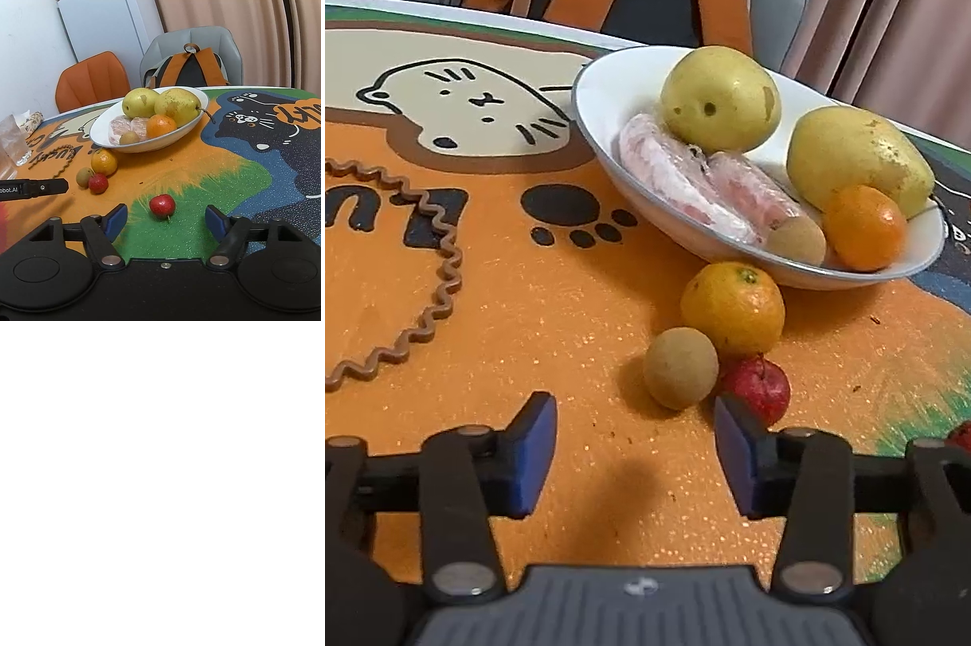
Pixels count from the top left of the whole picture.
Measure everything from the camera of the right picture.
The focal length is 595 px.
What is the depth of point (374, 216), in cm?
23.6
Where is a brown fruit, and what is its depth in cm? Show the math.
Pixel: (680, 368)
Endpoints: (665, 330), (695, 405)
Span in pixels = sqrt((695 - 665)**2 + (405 - 330)**2) = 81 px
Physical span ~ 2.8 cm
Depth = focal length * physical span / span in pixels = 595 * 2.8 / 81 = 20.6 cm
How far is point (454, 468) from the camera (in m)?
0.086
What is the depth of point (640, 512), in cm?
17.4
